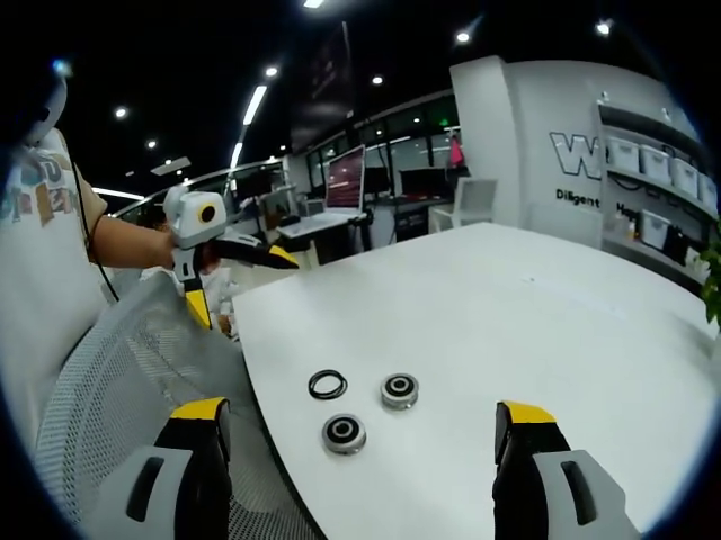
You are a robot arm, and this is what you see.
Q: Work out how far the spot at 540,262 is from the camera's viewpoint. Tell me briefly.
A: Estimated at 54.7 cm.
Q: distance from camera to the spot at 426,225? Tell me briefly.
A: Depth: 218.1 cm.
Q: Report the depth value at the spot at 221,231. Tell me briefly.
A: About 26.8 cm.
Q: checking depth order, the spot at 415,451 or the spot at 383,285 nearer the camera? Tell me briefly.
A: Pretty sure it's the spot at 415,451.
